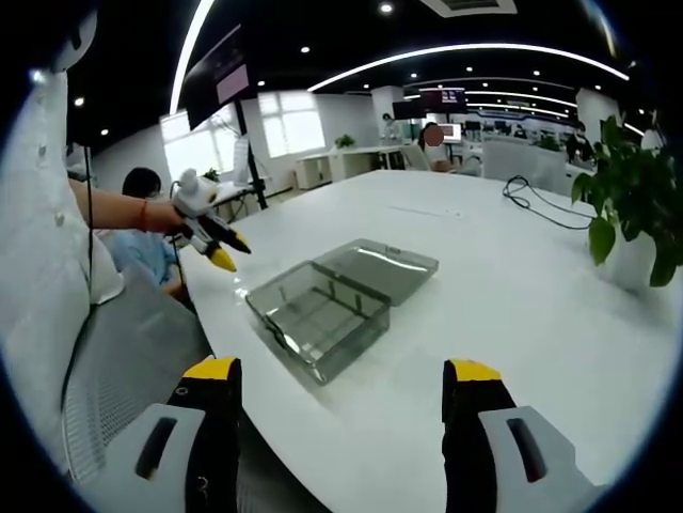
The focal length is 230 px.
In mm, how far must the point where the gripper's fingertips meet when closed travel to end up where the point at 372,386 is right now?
99

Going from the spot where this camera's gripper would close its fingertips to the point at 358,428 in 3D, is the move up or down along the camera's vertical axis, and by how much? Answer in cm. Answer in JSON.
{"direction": "down", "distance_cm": 8.7}

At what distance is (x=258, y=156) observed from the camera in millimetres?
4549

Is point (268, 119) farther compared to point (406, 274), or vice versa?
point (268, 119)

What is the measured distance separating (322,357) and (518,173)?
120.1 cm

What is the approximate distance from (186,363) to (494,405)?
0.320m

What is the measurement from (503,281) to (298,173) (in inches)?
205.21

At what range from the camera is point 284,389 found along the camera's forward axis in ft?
0.680

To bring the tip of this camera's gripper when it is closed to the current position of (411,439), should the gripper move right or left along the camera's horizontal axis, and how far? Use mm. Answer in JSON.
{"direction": "right", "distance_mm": 55}

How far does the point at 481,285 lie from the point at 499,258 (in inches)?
3.97

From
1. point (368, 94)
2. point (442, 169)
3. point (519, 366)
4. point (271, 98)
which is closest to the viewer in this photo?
point (519, 366)

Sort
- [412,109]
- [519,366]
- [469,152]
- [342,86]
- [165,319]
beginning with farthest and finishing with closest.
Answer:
[342,86] → [412,109] → [469,152] → [165,319] → [519,366]

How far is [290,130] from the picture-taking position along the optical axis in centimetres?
480.1

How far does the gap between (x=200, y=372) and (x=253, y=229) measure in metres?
0.645

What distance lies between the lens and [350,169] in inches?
155.35

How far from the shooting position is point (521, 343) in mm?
188

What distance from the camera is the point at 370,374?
8.33 inches

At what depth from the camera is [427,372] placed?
19.9cm

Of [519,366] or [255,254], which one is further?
[255,254]

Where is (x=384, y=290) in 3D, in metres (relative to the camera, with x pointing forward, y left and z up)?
(0.284, -0.054, -0.036)

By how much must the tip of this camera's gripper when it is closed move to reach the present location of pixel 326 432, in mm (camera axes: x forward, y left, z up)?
(36, 19, -92)

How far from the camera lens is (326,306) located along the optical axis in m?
0.317

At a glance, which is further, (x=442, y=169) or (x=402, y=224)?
(x=442, y=169)

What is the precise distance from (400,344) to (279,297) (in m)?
0.186

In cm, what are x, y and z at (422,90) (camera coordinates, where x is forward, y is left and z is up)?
(208.1, -99.1, 212.4)

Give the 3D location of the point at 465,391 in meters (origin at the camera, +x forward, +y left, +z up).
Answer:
(0.101, -0.072, -0.076)

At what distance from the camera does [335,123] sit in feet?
17.670
